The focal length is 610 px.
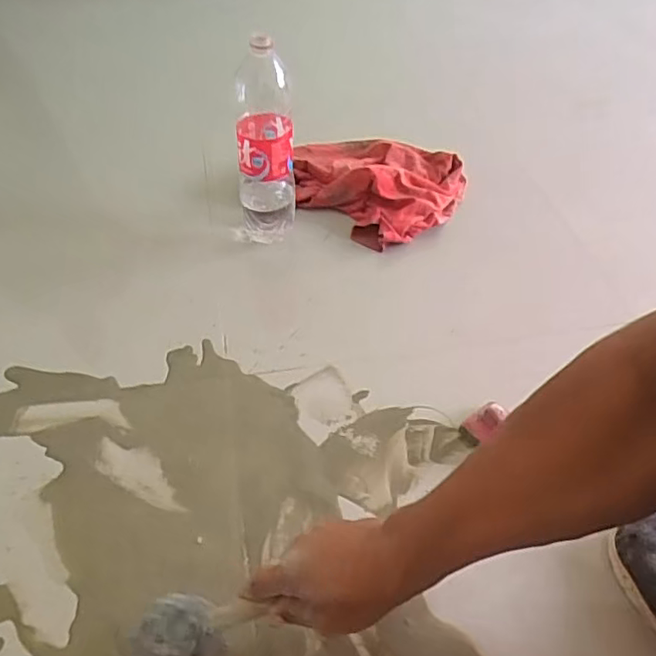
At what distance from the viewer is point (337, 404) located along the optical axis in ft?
2.51

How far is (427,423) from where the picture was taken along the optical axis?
2.469ft

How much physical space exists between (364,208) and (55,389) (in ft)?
1.81

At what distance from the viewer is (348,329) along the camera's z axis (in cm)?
87.9

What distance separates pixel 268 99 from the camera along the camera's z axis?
2.760 ft

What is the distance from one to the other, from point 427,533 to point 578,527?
0.10 metres

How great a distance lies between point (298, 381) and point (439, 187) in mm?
470

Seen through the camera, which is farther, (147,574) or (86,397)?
(86,397)

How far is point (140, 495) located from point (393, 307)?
17.97 inches

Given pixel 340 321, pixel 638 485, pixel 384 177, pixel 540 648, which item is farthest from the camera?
pixel 384 177

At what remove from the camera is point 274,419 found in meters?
0.75

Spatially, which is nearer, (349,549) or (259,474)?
(349,549)

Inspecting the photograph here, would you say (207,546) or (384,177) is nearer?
(207,546)

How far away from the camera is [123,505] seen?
66.6 cm

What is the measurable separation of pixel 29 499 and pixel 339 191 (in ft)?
2.14

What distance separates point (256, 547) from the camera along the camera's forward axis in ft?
2.10

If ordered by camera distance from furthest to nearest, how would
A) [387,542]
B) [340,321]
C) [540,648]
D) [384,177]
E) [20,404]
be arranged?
[384,177] → [340,321] → [20,404] → [540,648] → [387,542]

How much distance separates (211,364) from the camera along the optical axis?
801 millimetres

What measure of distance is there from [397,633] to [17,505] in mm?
426

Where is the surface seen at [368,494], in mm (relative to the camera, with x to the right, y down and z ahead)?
(46, 188, 684)

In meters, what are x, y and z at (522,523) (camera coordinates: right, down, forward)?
(0.127, 0.128, 0.396)

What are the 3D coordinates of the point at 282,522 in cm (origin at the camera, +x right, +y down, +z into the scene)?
(-5.0, 21.1, 65.6)

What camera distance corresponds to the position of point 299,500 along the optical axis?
0.67 metres
